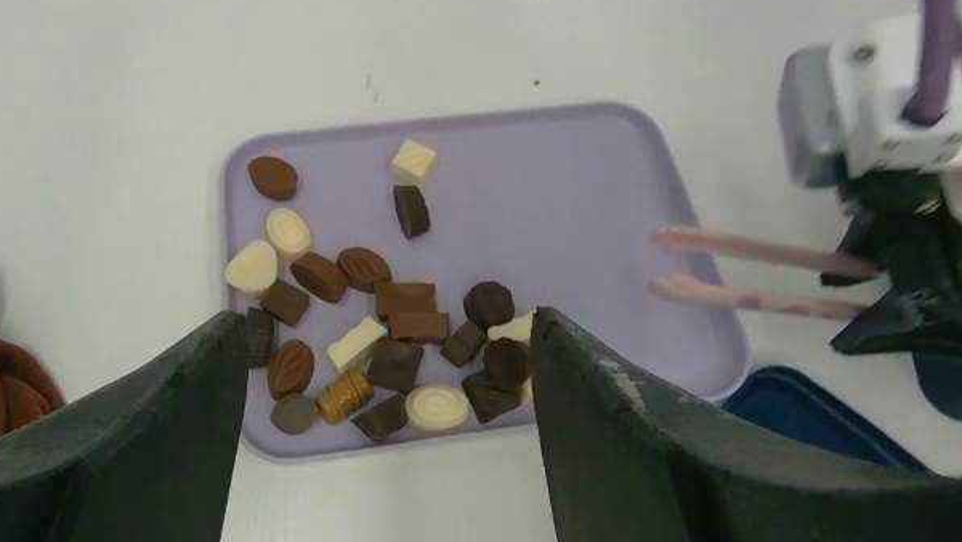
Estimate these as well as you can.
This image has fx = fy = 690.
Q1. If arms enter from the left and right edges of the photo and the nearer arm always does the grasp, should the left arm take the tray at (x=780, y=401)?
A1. No

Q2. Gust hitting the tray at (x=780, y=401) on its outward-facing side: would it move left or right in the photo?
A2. Left

